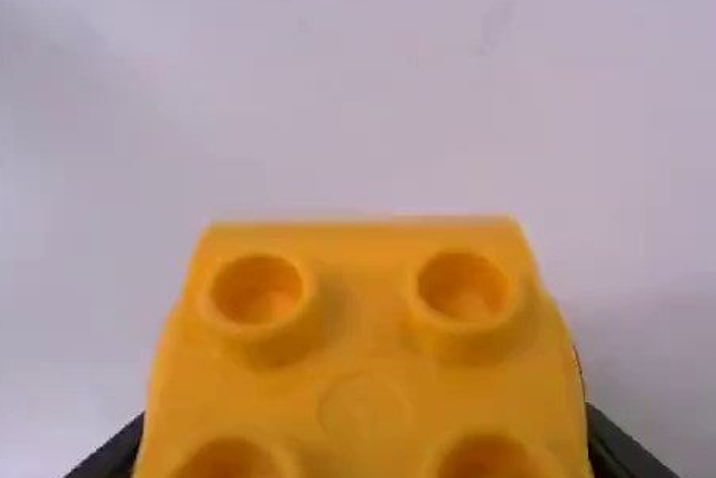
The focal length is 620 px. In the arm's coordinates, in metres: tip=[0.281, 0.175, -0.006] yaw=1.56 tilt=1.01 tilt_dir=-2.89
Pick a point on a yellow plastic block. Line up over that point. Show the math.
Yellow plastic block: at (366, 396)
Going straight down, the gripper lands at: (373, 440)
Gap right in the picture ≈ 0.012 m
Gap up in the picture ≈ -0.002 m
Picture right, in the arm's axes = (cos(yaw), sin(yaw)) = (cos(1.56), sin(1.56)) = (0.011, 1.000)
Picture up, in the arm's axes = (-sin(yaw), cos(yaw)) = (-1.000, 0.011)
Move = gap right · picture right + gap up · picture up = 0.012 · (0.011, 1.000) + (-0.002) · (-1.000, 0.011) = (0.002, 0.012) m
Goal = tip + move = (0.281, 0.175) + (0.002, 0.012) = (0.283, 0.187) m
Distance to move = √(0.002² + 0.012²) = 0.012 m
Lined up before moving (within 0.02 m)? 0.012 < 0.02, so yes
